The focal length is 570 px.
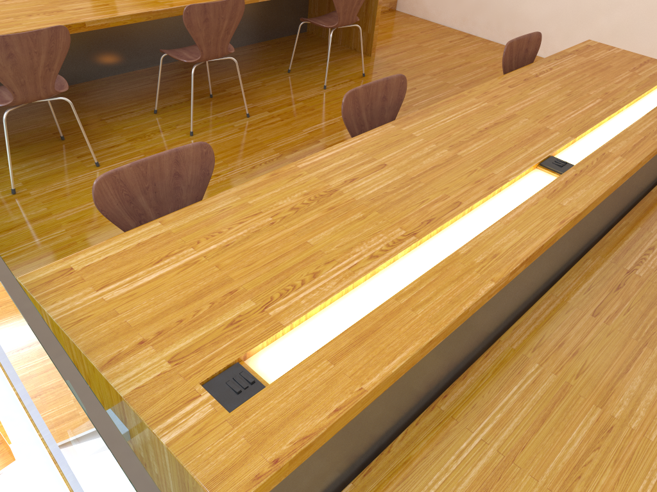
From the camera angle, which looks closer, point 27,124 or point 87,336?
point 87,336

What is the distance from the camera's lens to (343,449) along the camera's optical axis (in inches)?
47.2

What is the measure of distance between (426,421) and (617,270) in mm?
1040

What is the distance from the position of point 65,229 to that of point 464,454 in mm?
1878

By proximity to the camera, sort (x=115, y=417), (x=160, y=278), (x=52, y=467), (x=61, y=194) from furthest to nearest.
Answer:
(x=61, y=194)
(x=52, y=467)
(x=160, y=278)
(x=115, y=417)

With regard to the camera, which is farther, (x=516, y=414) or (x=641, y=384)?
(x=641, y=384)

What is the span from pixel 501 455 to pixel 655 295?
0.95 m

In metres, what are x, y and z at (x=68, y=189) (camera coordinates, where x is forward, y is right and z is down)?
(2.66, -1.21, -0.26)

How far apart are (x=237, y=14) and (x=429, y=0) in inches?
117

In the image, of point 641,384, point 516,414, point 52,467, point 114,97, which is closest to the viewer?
point 516,414

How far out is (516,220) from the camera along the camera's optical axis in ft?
5.43

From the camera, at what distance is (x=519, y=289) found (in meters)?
1.67

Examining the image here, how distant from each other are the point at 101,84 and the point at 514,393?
3.22m

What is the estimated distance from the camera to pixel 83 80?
3.64 meters

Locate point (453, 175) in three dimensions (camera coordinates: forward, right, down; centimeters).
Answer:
(183, 40, -23)

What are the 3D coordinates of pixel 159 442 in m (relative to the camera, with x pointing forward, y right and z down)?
(1.00, -0.30, 0.35)

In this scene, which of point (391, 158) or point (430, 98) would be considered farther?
point (430, 98)

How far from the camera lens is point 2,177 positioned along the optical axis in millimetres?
2700

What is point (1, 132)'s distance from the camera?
9.98 ft

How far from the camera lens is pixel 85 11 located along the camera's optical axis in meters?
2.86

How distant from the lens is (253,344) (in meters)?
1.19

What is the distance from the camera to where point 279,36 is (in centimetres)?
467

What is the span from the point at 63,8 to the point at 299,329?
8.14 feet
